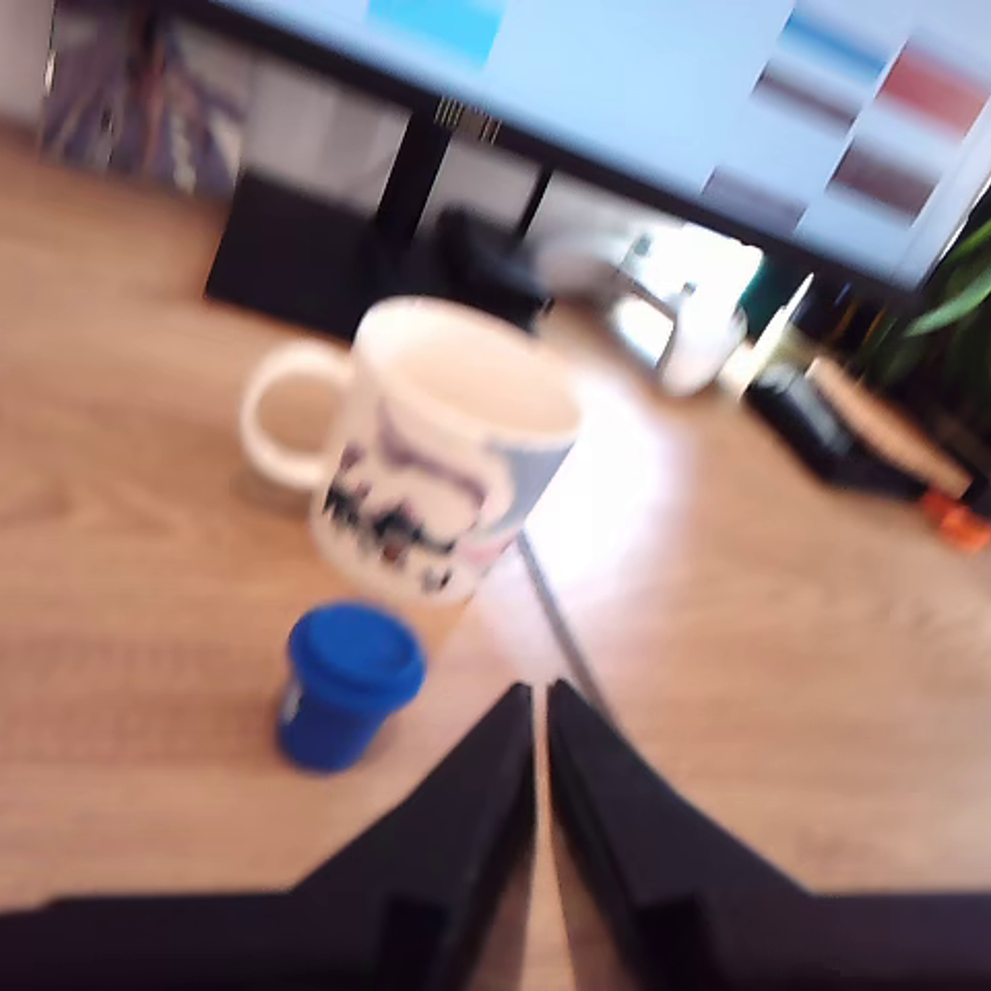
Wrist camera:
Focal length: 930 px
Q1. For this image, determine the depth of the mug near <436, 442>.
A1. 28.8 centimetres

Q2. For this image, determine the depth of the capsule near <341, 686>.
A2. 23.6 centimetres

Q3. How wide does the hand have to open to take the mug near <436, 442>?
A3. 9.9 centimetres

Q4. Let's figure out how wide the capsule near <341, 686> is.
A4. 3.2 centimetres

